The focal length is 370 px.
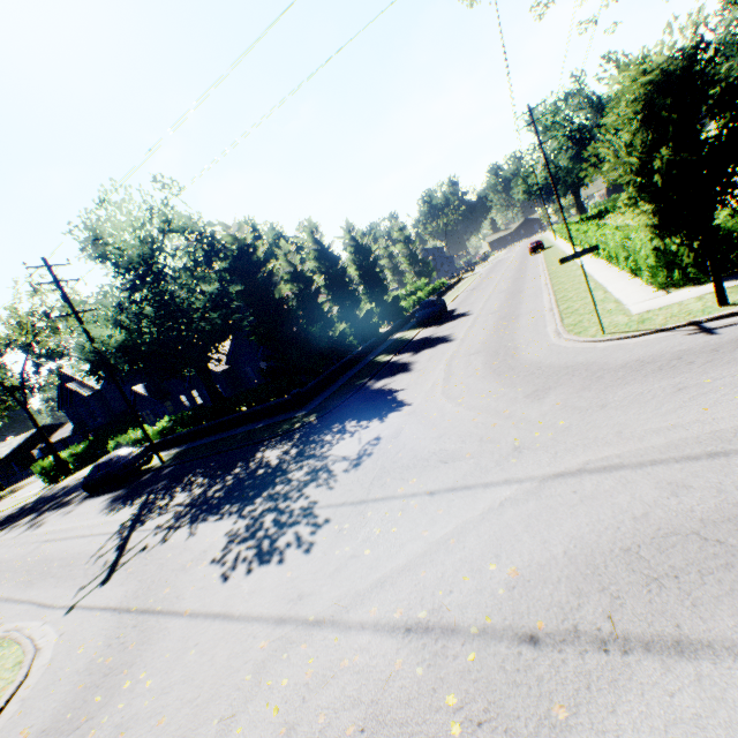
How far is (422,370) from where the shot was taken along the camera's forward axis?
15945 mm

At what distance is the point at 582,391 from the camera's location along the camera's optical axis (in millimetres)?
8117

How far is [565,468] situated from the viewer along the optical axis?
19.5 ft

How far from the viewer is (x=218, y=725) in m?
4.27

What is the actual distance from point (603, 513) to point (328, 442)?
340 inches

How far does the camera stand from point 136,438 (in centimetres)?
2691

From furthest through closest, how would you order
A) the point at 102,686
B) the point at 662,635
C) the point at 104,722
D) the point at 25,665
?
the point at 25,665
the point at 102,686
the point at 104,722
the point at 662,635

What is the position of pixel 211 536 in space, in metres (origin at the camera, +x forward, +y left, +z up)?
(9.15, 3.90, -4.16)

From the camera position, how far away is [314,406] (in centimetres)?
1792

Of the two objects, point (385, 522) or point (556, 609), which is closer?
point (556, 609)

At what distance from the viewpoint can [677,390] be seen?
6664mm

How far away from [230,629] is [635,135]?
13019 millimetres

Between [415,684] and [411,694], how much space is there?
0.10 metres

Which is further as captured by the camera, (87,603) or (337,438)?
(337,438)

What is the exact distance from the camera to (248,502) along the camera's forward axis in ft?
33.6

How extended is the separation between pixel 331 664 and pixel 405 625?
3.22 feet

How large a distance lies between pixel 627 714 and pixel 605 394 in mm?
5884

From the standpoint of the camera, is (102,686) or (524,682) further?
(102,686)

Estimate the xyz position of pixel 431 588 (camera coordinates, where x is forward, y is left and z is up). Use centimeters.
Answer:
(482, -82, -287)

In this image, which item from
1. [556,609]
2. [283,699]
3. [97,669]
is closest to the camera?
[556,609]

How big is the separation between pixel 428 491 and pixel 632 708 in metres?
4.20

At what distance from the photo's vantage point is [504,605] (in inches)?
164

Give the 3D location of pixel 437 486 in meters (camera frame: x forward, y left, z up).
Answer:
(7.04, -1.31, -2.23)
